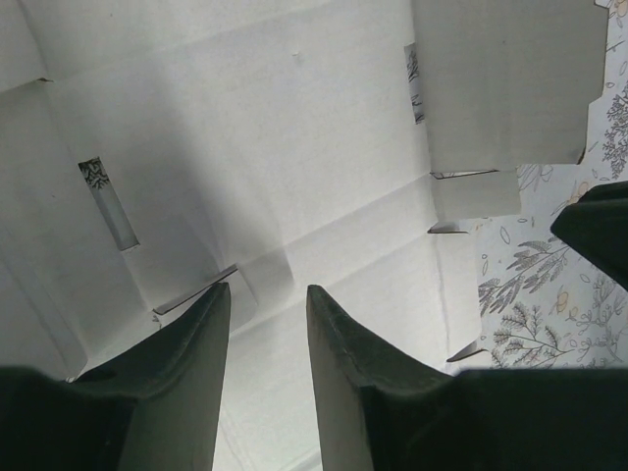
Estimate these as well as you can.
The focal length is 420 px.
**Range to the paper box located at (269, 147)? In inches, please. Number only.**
5.7

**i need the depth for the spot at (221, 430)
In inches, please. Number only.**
6.5

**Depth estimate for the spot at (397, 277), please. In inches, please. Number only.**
7.6

